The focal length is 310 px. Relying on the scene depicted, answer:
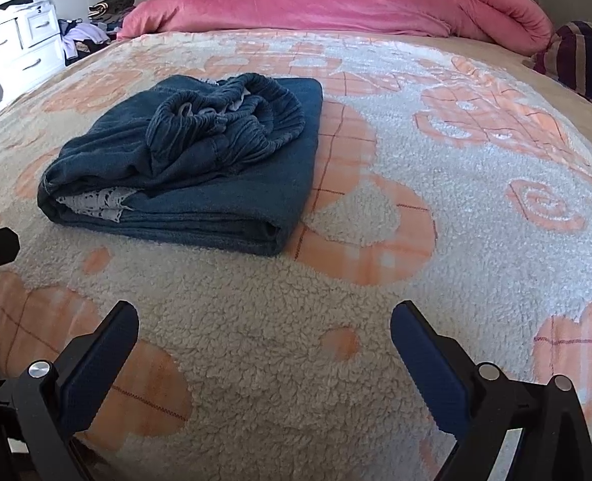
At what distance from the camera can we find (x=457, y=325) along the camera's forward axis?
0.13 metres

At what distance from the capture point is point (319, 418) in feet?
0.36

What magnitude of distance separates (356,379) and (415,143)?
20.3 cm

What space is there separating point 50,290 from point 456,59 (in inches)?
26.50

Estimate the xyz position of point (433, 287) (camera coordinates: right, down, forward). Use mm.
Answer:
(69, 24, 144)

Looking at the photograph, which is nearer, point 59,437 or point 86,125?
point 59,437

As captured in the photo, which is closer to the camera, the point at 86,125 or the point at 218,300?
the point at 218,300

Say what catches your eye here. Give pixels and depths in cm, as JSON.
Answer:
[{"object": "pants", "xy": [191, 161], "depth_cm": 16.7}]

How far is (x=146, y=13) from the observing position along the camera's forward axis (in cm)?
73.6

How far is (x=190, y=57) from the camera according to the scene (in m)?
0.48

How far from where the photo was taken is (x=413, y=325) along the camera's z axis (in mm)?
96

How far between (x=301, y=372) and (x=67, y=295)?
0.14 m

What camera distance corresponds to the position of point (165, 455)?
9.9 cm

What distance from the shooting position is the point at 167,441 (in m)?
0.10

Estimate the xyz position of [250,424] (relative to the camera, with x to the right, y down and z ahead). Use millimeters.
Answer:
(-16, 74, 109)

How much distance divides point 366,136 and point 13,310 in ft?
0.99

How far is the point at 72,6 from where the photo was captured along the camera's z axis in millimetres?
1288

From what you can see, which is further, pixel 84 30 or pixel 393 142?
pixel 84 30
